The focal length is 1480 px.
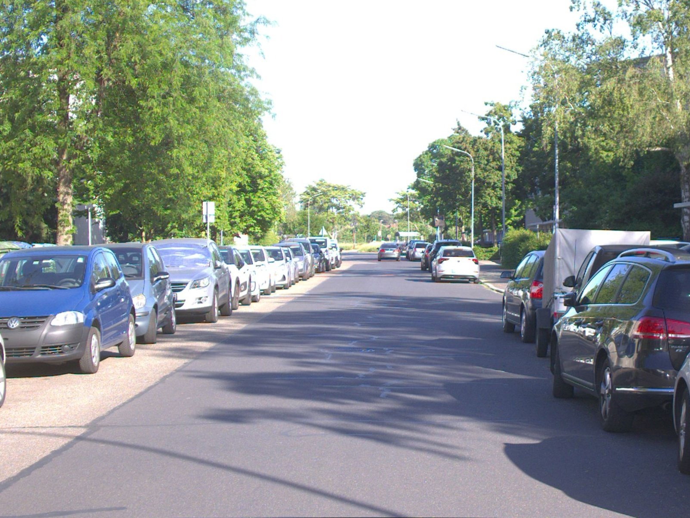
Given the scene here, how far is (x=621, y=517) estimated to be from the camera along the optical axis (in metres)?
8.41

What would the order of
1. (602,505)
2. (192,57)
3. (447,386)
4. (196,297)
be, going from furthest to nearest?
1. (192,57)
2. (196,297)
3. (447,386)
4. (602,505)

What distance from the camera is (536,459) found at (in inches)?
412

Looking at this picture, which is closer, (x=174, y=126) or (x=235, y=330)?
(x=235, y=330)

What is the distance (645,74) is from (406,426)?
44.1m

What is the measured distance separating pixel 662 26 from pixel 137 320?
4183 cm

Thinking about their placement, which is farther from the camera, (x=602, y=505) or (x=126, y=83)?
(x=126, y=83)

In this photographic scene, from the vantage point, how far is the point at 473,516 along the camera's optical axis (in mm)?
8281

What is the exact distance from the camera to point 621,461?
10593mm

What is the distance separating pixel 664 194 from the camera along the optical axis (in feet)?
251

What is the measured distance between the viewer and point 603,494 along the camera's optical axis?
9061mm

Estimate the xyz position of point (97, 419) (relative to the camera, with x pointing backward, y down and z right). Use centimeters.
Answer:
(-1312, 141, -219)

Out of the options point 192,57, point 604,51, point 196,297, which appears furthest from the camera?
point 604,51

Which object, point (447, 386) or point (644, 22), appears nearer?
point (447, 386)

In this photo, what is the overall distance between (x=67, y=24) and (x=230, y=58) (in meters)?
6.42

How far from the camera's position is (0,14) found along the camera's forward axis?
2156 inches

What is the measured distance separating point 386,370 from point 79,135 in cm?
4196

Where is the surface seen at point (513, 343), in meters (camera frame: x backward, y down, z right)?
(-22.28, 1.27, 2.55)

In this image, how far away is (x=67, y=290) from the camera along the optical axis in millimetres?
18000

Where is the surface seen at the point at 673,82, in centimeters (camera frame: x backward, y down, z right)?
(-5322, -632, 1187)

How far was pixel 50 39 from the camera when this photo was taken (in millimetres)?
52645

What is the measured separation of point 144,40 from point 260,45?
554 centimetres

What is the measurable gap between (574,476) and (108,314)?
9469 millimetres
